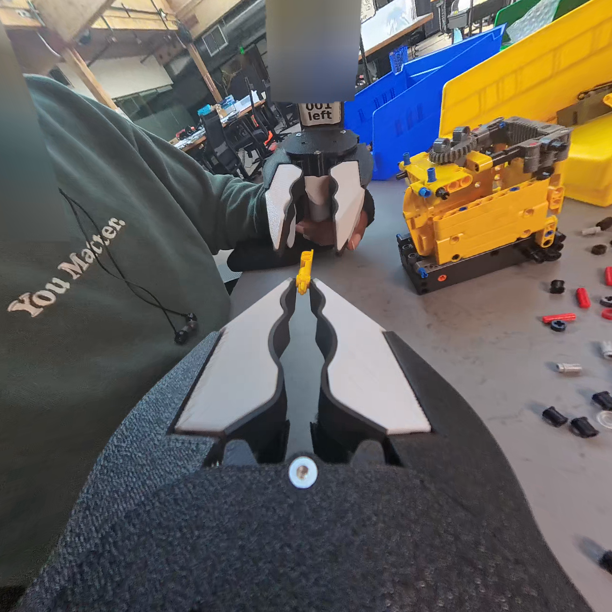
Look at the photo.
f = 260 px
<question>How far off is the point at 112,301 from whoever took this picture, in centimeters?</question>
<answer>Roughly 23.6 cm.</answer>
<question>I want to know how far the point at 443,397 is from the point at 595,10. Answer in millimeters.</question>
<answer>It's about 512 mm.</answer>
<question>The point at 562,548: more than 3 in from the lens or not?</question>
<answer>yes</answer>
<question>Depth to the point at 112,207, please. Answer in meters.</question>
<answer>It's about 0.259 m away.</answer>
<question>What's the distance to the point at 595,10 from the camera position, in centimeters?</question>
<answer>Depth: 29.1 cm.</answer>
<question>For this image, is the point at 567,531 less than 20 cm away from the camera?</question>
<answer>yes</answer>
